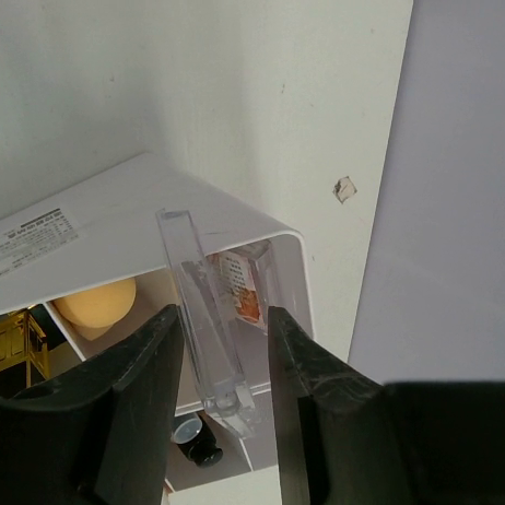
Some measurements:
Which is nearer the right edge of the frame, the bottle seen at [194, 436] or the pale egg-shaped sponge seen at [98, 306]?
the bottle
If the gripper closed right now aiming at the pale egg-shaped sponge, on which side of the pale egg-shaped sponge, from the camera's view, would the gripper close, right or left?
right
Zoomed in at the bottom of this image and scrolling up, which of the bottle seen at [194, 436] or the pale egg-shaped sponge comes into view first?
the bottle
